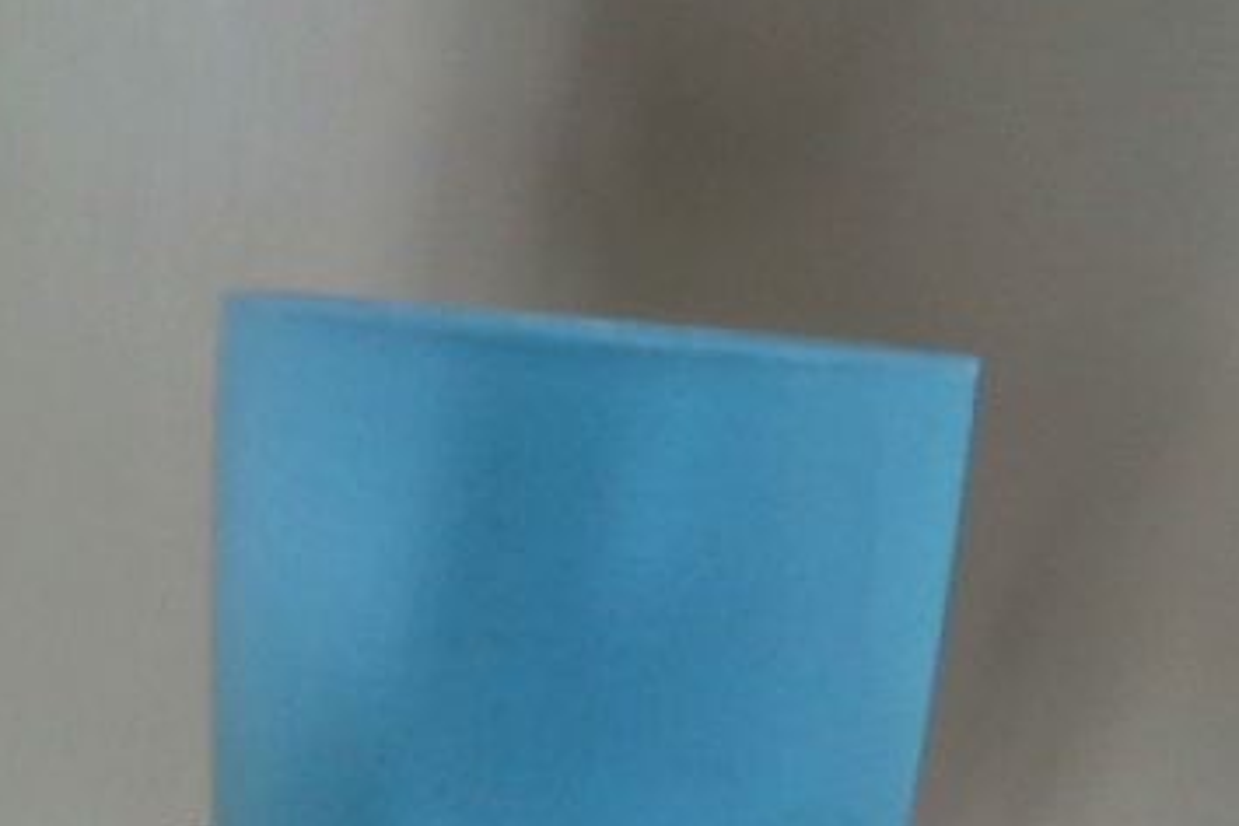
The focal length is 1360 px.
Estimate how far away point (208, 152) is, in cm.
39.5
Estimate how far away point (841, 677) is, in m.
0.116
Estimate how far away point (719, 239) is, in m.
0.428
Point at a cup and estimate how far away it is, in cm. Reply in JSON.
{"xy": [586, 593], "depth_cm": 10.6}
